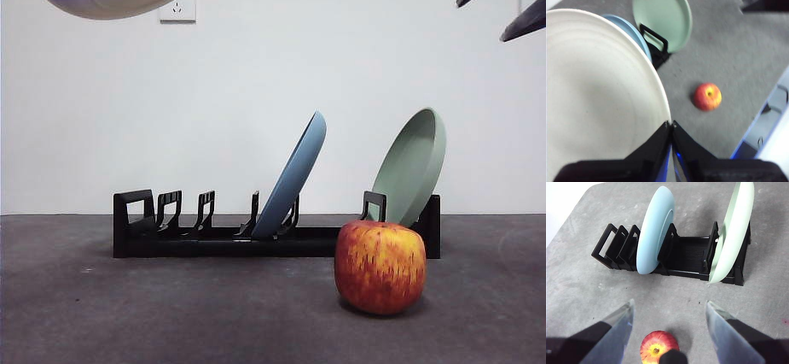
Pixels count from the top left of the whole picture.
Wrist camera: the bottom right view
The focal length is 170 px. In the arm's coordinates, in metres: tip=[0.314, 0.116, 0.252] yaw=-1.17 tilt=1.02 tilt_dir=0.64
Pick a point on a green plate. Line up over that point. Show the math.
Green plate: at (734, 231)
Where the gripper would land: (715, 355)
Error right in the image ≈ 0.068 m
Error up in the image ≈ 0.121 m
Image right, in the arm's axes = (cos(yaw), sin(yaw)) = (cos(-1.17), sin(-1.17)) = (0.390, -0.921)
Image up, in the arm's axes = (-sin(yaw), cos(yaw)) = (0.921, 0.390)
Move = error right × image right + error up × image up = 0.068 × (0.390, -0.921) + 0.121 × (0.921, 0.390) = (0.138, -0.015) m
New position = tip + move = (0.314, 0.116) + (0.138, -0.015) = (0.452, 0.101) m
Length of the move = √(0.138² + (-0.015)²) = 0.139 m
Lined up before the move (within 0.02 m)? 0.139 ≥ 0.02, so no
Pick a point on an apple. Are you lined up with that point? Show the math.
Apple: at (656, 347)
Where the gripper would land: (715, 355)
Error right in the image ≈ -0.096 m
Error up in the image ≈ 0.011 m
Image right, in the arm's axes = (cos(yaw), sin(yaw)) = (cos(-1.17), sin(-1.17)) = (0.390, -0.921)
Image up, in the arm's axes = (-sin(yaw), cos(yaw)) = (0.921, 0.390)
Move = error right × image right + error up × image up = -0.096 × (0.390, -0.921) + 0.011 × (0.921, 0.390) = (-0.027, 0.093) m
New position = tip + move = (0.314, 0.116) + (-0.027, 0.093) = (0.287, 0.209) m
Length of the move = √((-0.027)² + 0.093²) = 0.097 m
Lined up (within 0.02 m)? 0.097 ≥ 0.02, so no
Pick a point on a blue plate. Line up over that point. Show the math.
Blue plate: at (654, 239)
Where the gripper would land: (715, 355)
Error right in the image ≈ -0.063 m
Error up in the image ≈ 0.175 m
Image right, in the arm's axes = (cos(yaw), sin(yaw)) = (cos(-1.17), sin(-1.17)) = (0.390, -0.921)
Image up, in the arm's axes = (-sin(yaw), cos(yaw)) = (0.921, 0.390)
Move = error right × image right + error up × image up = -0.063 × (0.390, -0.921) + 0.175 × (0.921, 0.390) = (0.137, 0.126) m
New position = tip + move = (0.314, 0.116) + (0.137, 0.126) = (0.451, 0.242) m
Length of the move = √(0.137² + 0.126²) = 0.186 m
Lined up before the move (within 0.02 m)? 0.186 ≥ 0.02, so no
